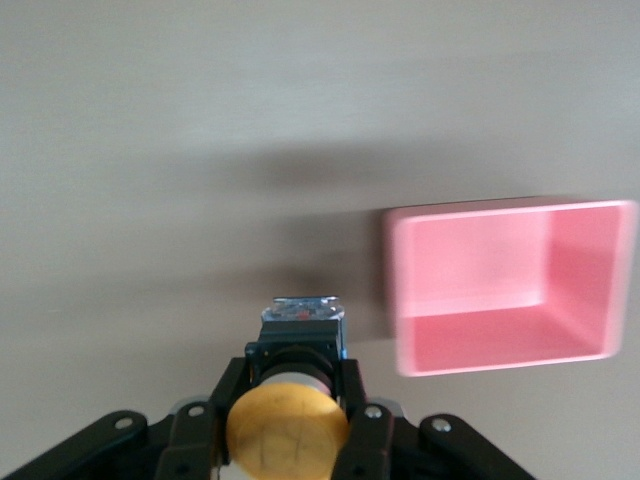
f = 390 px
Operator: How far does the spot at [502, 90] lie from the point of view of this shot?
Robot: 11.2 inches.
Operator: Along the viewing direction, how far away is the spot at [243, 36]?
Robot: Around 10.5 inches.
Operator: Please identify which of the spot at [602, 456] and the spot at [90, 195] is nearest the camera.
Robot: The spot at [90, 195] is in front.
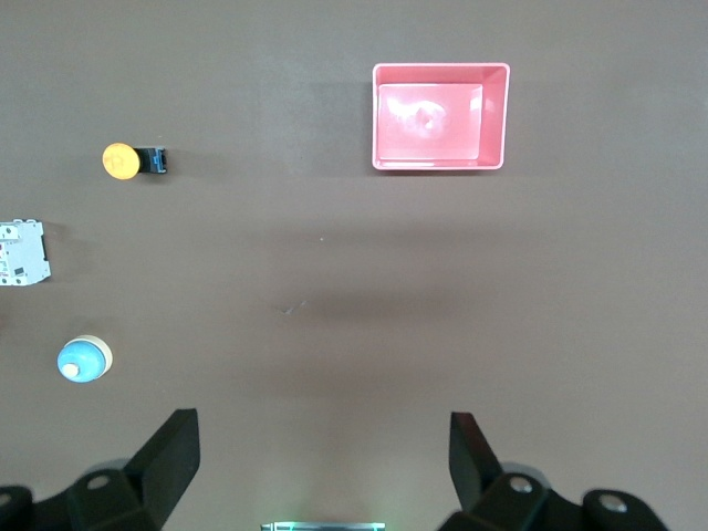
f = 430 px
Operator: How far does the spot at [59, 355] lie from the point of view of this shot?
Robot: 22.1 inches.
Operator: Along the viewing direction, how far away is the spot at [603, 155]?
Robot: Around 21.1 inches.
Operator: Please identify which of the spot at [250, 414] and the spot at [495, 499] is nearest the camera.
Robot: The spot at [495, 499] is in front.
